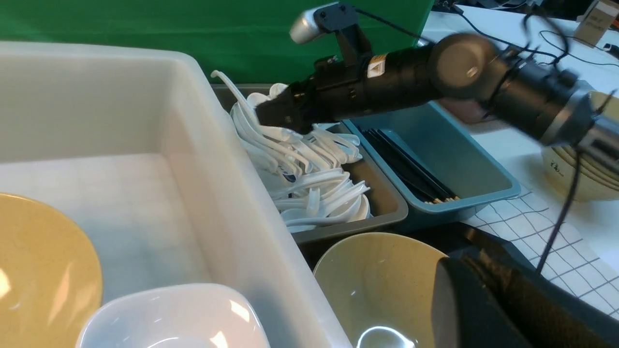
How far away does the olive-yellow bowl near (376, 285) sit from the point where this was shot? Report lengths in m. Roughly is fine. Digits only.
0.51
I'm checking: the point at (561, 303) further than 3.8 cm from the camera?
Yes.
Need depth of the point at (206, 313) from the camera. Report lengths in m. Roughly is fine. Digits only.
0.33
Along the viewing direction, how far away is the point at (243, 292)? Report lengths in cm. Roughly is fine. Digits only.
42
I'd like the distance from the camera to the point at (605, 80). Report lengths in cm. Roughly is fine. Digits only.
157
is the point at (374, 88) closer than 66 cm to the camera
Yes.
